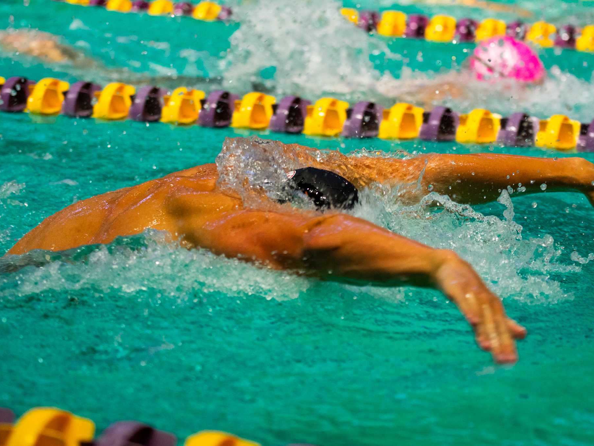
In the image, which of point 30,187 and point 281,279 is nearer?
point 281,279

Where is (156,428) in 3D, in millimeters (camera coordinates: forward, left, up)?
(3176, 311, -456)

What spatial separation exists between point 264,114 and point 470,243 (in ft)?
12.1

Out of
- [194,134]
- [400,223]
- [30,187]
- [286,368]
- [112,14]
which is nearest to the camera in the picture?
[286,368]

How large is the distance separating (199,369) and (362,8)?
10.1m

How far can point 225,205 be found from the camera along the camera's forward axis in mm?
3728

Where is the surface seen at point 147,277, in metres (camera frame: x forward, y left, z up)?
(4.26, 0.45, -0.16)

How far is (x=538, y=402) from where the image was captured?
3.32 meters

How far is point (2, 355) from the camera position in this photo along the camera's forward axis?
374 centimetres

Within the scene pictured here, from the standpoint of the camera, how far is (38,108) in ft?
28.2

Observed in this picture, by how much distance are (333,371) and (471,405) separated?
0.46 metres

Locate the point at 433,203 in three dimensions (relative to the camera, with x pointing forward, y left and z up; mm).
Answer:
(4662, -445, 64)

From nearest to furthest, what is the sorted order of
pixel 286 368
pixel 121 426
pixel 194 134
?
pixel 121 426 < pixel 286 368 < pixel 194 134

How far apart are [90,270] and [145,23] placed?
7799 millimetres

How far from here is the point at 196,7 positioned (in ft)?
39.8

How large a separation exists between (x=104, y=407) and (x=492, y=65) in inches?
254

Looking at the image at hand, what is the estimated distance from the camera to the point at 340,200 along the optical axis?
3.72 m

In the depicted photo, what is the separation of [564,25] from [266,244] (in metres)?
8.51

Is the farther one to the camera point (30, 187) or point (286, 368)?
point (30, 187)

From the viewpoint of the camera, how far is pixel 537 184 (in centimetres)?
435

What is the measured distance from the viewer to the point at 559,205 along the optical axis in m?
6.12

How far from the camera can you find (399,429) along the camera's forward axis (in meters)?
3.20

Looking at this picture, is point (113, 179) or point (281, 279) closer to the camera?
point (281, 279)
